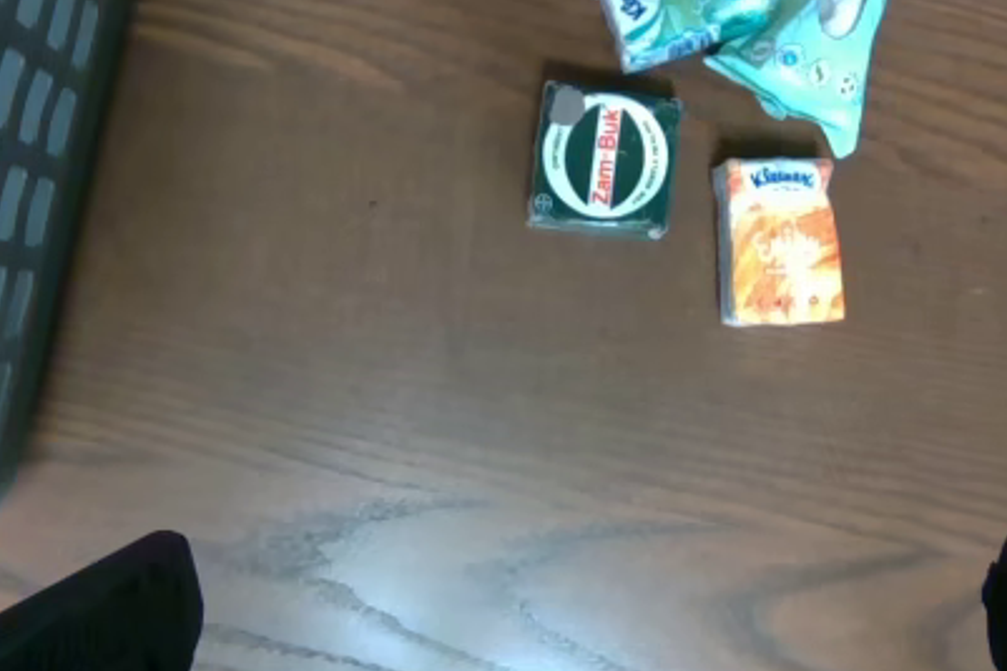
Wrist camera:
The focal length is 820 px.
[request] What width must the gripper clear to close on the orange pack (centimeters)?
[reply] About 5.1 cm
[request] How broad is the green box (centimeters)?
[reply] About 6.0 cm
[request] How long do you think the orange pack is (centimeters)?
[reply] About 7.2 cm
